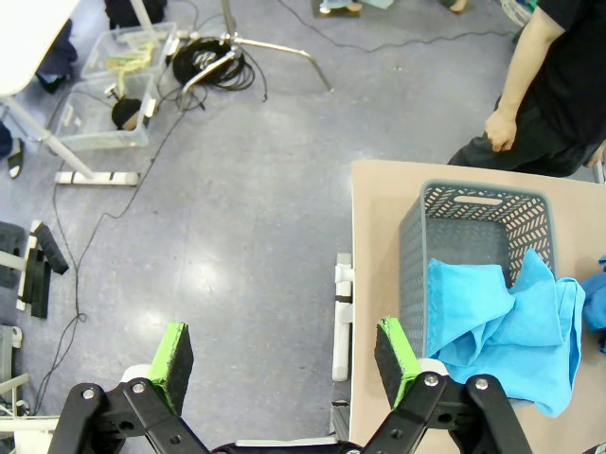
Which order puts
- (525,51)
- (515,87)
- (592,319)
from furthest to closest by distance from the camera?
(515,87) → (525,51) → (592,319)

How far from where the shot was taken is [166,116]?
1566 millimetres

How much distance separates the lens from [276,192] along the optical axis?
1466 mm

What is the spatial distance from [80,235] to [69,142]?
48.4 cm

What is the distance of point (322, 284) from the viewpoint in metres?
1.367

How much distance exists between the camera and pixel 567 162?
2.424 feet

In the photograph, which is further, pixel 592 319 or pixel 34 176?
pixel 34 176

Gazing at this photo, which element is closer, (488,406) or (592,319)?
(488,406)

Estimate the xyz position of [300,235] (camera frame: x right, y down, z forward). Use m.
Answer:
(-0.015, 0.031, 1.417)

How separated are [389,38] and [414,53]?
17.1 cm

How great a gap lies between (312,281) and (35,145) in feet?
5.788

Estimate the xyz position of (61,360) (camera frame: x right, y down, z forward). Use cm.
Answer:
(-113.5, 61.9, 123.4)

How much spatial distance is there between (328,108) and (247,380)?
1274mm

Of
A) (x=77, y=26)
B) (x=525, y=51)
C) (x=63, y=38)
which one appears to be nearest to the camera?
(x=525, y=51)

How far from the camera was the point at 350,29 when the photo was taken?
5.756 feet

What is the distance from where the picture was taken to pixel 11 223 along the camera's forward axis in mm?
1406

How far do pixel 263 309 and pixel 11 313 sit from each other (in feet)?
4.487

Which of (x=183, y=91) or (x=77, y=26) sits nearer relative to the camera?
(x=183, y=91)

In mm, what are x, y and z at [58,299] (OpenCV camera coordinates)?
(-1166, 337, 1312)

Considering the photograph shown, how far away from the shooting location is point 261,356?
1282 mm

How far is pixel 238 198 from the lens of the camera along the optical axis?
145.6 cm

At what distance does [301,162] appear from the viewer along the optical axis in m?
1.507

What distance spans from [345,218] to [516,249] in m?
0.964
